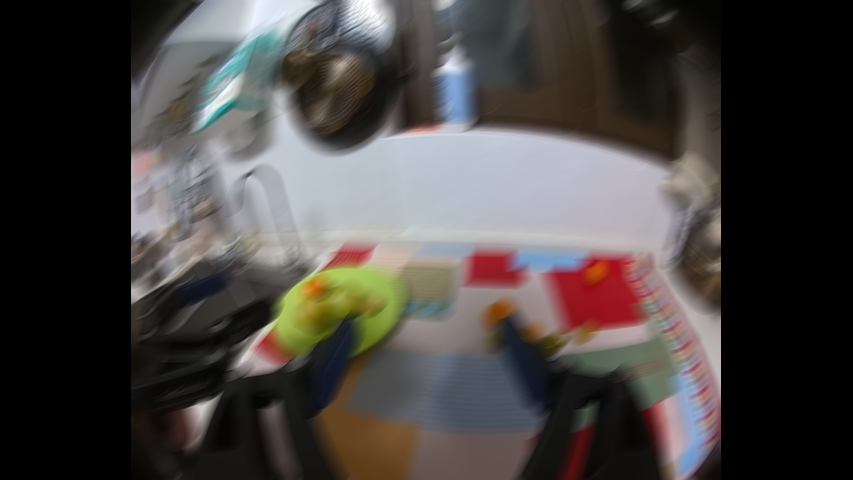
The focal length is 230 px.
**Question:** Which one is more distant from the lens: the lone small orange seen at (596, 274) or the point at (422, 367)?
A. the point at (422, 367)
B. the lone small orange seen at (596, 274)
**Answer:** B. the lone small orange seen at (596, 274)

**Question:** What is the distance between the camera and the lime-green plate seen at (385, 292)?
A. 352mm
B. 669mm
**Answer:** A. 352mm

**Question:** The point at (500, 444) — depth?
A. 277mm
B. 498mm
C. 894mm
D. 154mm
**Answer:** D. 154mm

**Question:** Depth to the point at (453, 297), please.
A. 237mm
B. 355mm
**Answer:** B. 355mm

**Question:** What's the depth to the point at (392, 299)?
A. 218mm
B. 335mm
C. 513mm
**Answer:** B. 335mm

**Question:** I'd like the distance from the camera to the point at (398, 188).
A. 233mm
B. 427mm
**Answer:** B. 427mm

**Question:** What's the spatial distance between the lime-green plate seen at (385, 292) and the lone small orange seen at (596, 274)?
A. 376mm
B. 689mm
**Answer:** A. 376mm

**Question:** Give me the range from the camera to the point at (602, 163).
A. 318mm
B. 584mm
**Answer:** A. 318mm

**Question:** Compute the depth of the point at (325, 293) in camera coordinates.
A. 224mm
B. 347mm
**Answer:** B. 347mm

